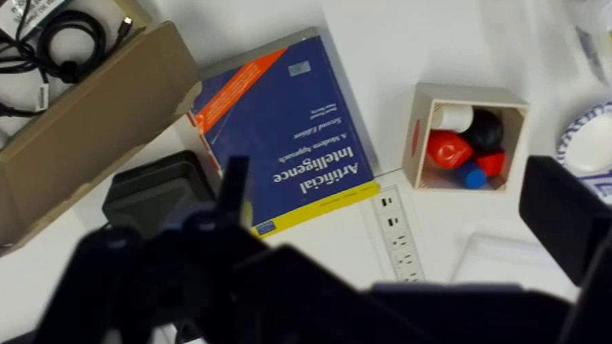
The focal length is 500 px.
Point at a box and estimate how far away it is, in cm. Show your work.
Pixel: (495, 99)
Edge pixels: (407, 134), (518, 142)
Size in pixels = sqrt((518 - 407)**2 + (142 - 134)**2) = 111 px
Actual size ~ 14.8 cm
Depth = focal length * actual size / size in pixels = 500 * 14.8 / 111 = 66.7 cm
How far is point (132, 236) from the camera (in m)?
0.110
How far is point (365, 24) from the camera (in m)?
0.640
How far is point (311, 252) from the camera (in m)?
0.768
